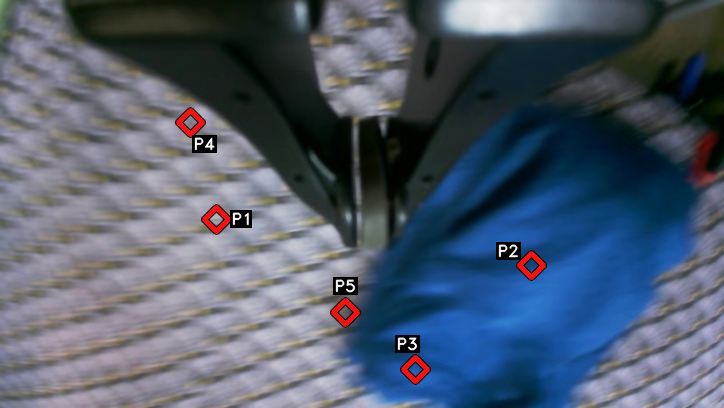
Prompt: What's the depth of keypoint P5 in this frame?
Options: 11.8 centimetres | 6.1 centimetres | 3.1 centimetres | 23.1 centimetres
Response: 23.1 centimetres

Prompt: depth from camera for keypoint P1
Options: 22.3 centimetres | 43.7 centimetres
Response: 22.3 centimetres

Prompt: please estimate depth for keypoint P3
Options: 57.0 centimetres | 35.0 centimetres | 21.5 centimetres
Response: 21.5 centimetres

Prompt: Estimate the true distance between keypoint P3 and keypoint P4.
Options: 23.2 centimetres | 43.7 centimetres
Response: 23.2 centimetres

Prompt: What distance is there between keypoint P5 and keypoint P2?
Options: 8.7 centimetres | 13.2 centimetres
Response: 13.2 centimetres

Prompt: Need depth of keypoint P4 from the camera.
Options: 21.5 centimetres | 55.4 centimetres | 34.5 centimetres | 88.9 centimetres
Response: 21.5 centimetres

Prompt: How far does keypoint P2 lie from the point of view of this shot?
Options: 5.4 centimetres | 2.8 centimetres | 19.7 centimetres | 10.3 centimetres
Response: 19.7 centimetres

